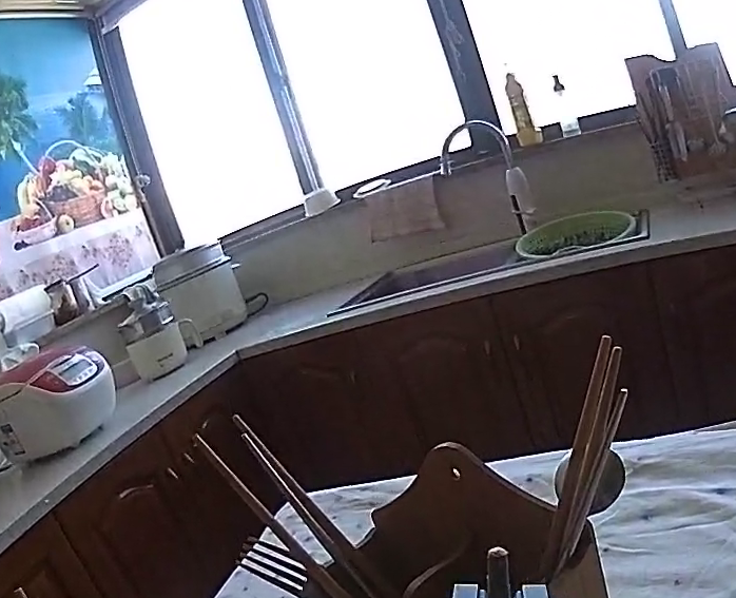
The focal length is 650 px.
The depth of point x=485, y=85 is 2.0m.
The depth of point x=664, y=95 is 1.5m.
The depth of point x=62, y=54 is 2.3m.
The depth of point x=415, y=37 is 2.1m.
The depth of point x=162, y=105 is 2.5m.
